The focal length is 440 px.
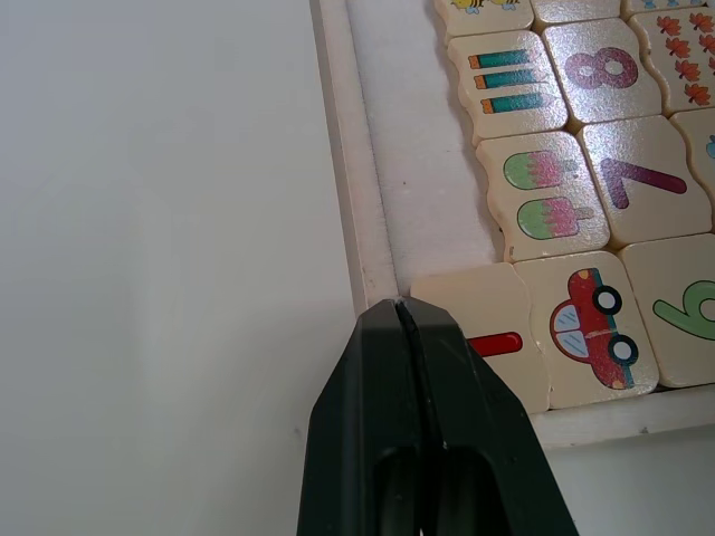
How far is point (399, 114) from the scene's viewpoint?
129 millimetres

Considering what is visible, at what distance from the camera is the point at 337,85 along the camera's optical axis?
0.132 metres

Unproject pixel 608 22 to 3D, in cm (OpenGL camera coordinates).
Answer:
(7.6, 7.5, -13.3)

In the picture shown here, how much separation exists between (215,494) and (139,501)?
0.017 metres

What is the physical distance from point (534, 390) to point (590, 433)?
0.016 meters

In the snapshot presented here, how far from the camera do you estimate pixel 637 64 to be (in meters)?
0.129

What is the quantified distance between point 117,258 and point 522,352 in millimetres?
107

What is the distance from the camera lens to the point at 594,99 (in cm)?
12.5

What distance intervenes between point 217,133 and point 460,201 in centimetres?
7.3

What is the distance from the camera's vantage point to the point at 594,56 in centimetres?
13.0

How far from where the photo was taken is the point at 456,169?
121 mm

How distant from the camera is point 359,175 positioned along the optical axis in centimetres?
12.3

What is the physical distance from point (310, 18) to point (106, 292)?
104 millimetres

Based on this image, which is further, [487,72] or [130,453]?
[487,72]

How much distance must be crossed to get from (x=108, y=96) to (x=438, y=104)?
0.329 ft

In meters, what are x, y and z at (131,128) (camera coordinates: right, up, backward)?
(-0.068, 0.041, -0.130)

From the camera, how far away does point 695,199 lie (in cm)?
11.6

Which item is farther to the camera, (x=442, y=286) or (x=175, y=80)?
(x=175, y=80)

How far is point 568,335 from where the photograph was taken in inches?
4.14

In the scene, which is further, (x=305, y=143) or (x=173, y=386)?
(x=305, y=143)

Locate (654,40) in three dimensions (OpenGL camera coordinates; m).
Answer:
(0.089, 0.068, -0.132)
